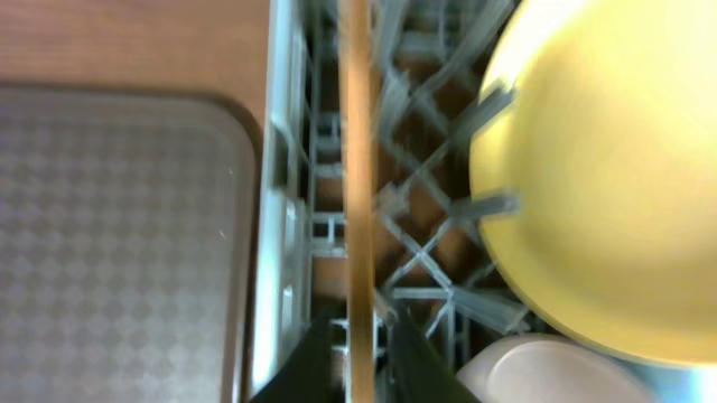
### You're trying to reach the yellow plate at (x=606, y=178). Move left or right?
Right.

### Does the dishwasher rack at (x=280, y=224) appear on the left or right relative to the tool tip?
Left.

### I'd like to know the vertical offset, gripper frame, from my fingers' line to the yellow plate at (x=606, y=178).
Up 7 mm.

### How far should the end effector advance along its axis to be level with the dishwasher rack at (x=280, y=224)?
Approximately 65 mm.

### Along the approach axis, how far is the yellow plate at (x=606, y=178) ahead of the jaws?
Approximately 94 mm.

